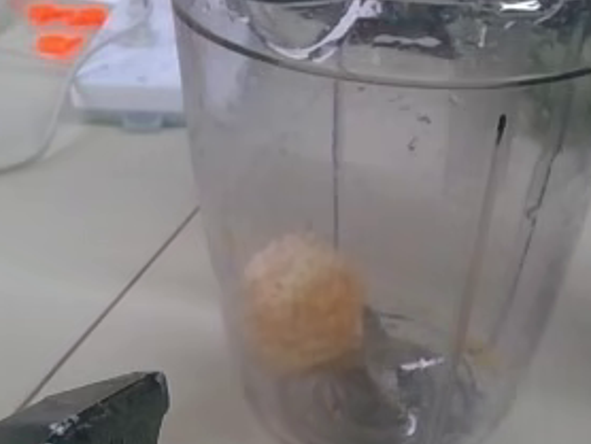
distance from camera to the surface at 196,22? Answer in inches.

approximately 8.4 inches

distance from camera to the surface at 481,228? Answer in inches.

approximately 8.7 inches

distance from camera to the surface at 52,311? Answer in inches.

approximately 14.8 inches

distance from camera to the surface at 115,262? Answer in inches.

approximately 16.1 inches

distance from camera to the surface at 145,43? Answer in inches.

approximately 22.8 inches

